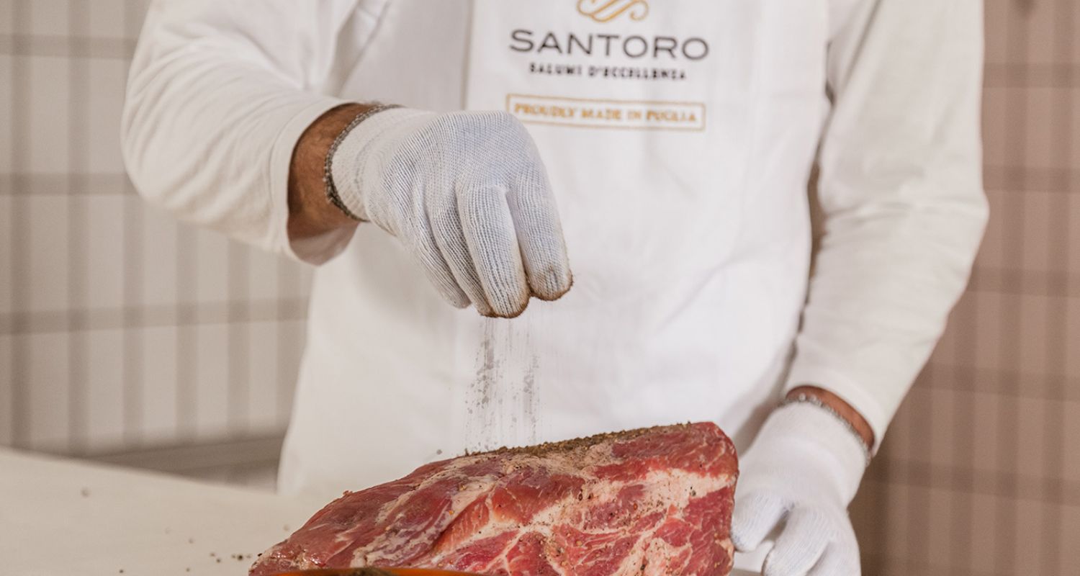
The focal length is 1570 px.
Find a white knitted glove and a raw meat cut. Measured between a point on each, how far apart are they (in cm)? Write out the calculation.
White knitted glove: pixel (459, 203), depth ≈ 92.8 cm
Raw meat cut: pixel (540, 513), depth ≈ 100.9 cm
Difference across the image ≈ 20.1 cm
Depth difference = 100.9 − 92.8 = 8.1 cm
Straight-line distance = √(difference across the image² + depth difference²) = √(20.1² + 8.1²) = 21.7 cm
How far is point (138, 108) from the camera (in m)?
1.156
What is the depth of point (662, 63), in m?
1.222
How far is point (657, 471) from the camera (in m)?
1.071
